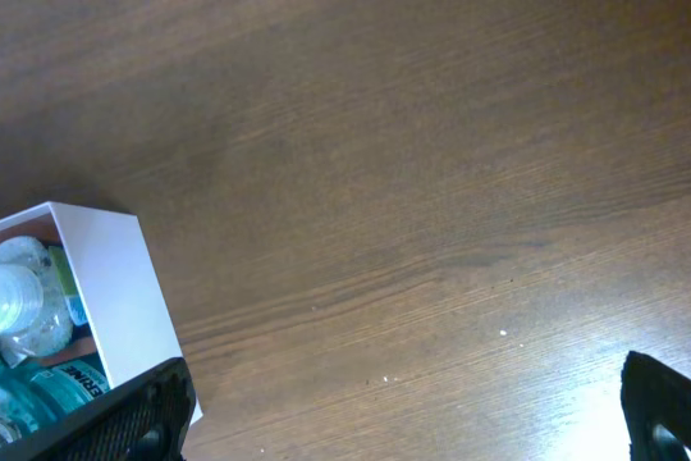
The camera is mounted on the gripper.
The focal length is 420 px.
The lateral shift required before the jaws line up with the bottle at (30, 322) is 23 cm to the left.
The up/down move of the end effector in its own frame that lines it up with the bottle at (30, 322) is 9 cm down.
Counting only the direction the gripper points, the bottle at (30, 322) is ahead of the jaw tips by 14 cm.
